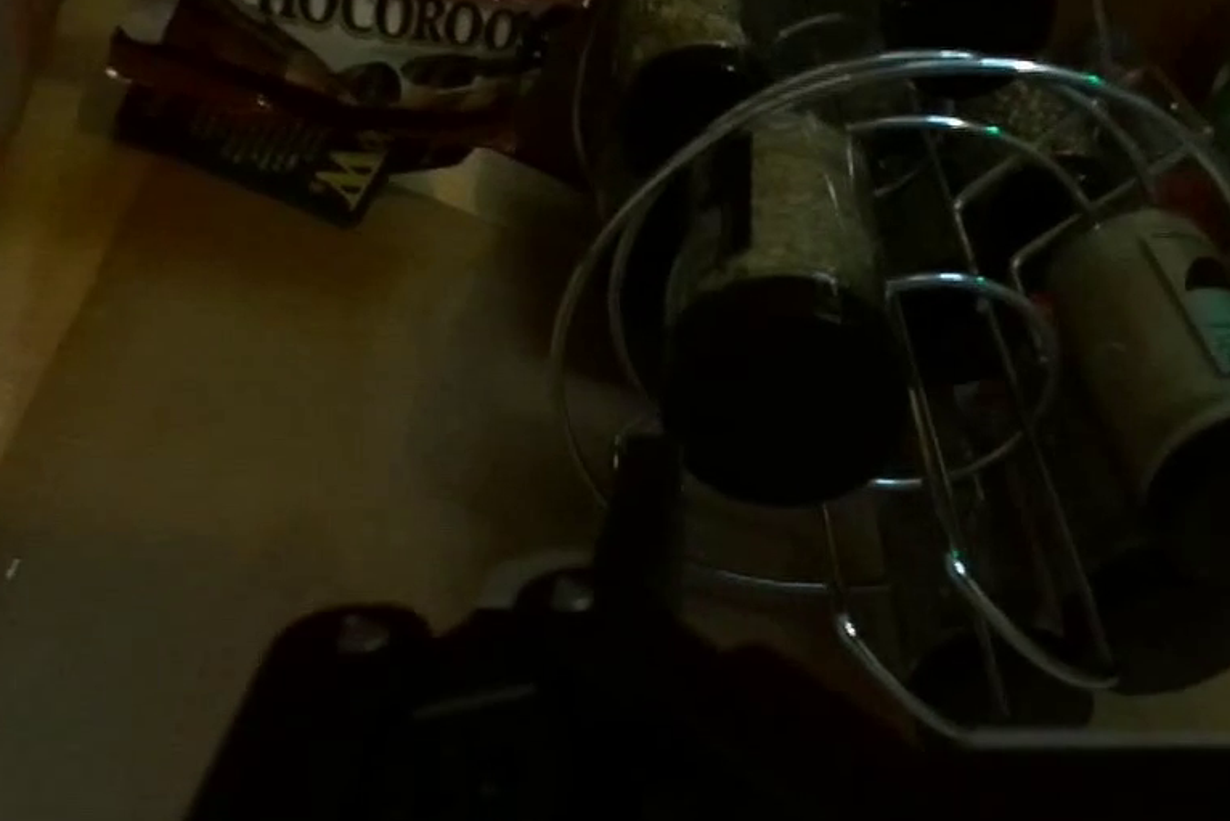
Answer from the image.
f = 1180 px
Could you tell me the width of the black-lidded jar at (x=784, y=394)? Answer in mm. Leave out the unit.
40
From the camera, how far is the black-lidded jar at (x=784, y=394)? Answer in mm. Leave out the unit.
213
